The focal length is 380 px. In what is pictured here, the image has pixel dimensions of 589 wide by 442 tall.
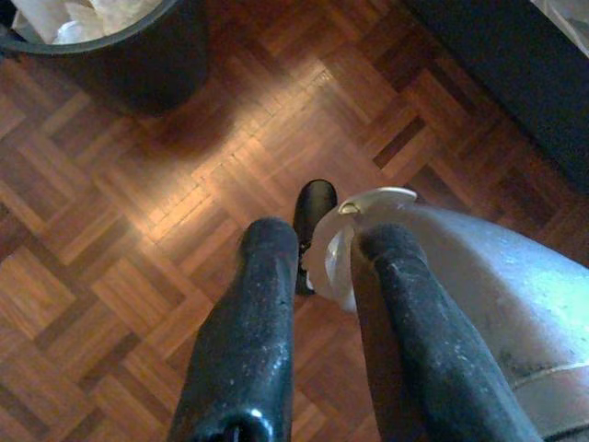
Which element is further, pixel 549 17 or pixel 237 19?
pixel 237 19

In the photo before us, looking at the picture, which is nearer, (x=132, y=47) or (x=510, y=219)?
(x=132, y=47)

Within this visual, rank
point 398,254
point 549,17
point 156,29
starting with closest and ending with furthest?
point 398,254 < point 156,29 < point 549,17

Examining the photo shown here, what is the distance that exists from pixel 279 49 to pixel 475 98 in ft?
1.209

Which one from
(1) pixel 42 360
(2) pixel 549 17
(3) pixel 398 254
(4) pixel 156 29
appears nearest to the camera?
(3) pixel 398 254

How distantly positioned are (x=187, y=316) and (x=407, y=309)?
2.042 ft

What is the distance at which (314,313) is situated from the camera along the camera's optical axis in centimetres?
65.5

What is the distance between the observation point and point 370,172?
660 millimetres

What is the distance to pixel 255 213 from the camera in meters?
0.645

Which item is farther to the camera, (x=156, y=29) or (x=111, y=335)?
(x=111, y=335)

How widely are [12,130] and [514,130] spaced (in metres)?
0.887

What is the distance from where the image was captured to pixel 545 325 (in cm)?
11.3

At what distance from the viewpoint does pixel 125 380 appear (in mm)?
624

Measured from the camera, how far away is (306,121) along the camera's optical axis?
65.3 centimetres

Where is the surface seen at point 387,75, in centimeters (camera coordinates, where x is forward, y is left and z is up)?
(66.7, -16.8, 26.4)

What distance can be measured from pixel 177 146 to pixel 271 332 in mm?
630

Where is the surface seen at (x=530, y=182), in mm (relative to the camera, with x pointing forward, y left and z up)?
(677, -435, 71)

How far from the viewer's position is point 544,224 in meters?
0.677

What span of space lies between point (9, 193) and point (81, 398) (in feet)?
1.197

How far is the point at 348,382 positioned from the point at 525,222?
43.4 cm

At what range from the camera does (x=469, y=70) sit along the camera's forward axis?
2.217 ft

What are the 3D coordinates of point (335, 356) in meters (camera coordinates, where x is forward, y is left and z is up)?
(0.646, -0.071, -0.236)

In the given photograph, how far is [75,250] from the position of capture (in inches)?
24.62
